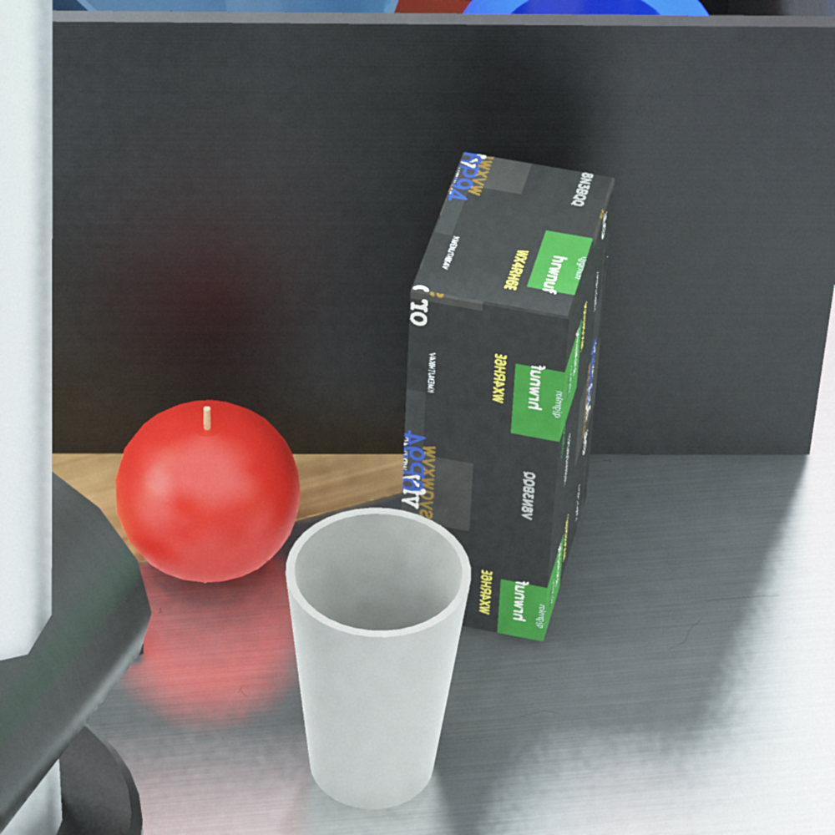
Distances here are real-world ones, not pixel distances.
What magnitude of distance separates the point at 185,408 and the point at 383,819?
188 millimetres

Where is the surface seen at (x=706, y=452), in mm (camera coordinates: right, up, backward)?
(122, -15, -1458)

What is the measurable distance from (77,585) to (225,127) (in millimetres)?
234

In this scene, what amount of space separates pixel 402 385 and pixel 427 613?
0.159 meters

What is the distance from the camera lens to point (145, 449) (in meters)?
1.359

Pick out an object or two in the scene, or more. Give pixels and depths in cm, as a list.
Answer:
- cup (375, 674): 124.4 cm

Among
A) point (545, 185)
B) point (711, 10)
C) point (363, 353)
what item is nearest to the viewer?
point (545, 185)

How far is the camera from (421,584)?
128.9 centimetres

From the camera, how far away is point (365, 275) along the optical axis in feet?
4.551

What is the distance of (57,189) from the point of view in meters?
1.353

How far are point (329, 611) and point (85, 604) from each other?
0.140 metres

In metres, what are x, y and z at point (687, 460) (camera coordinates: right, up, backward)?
(0.114, -0.018, -1.457)

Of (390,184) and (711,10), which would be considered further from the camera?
(711,10)

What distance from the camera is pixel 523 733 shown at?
4.381 feet

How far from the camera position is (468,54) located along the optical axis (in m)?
1.317

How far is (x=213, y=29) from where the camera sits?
1305mm

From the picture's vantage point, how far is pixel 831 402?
4.881 ft
